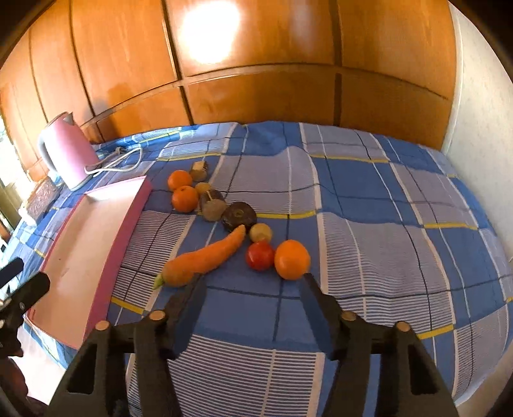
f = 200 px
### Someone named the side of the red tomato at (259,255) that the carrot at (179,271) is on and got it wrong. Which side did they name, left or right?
Right.

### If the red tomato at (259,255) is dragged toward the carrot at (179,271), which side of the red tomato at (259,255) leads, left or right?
Left.

